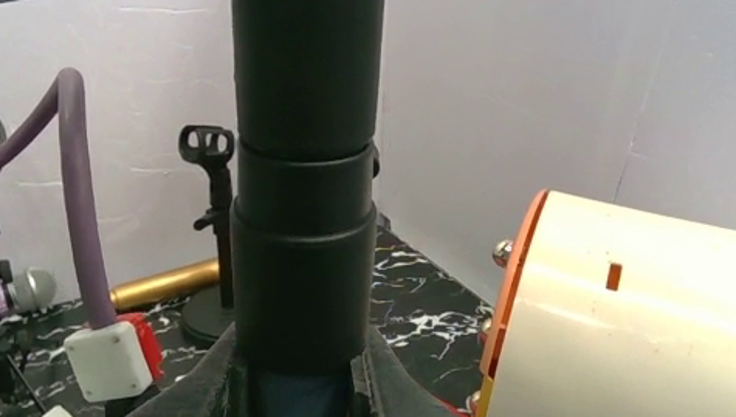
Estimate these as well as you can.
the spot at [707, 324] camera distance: 16 inches
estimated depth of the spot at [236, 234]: 4 inches
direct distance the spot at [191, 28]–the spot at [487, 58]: 14 inches
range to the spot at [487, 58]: 32 inches
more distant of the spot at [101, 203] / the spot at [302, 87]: The spot at [101, 203]
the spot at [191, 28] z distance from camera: 31 inches
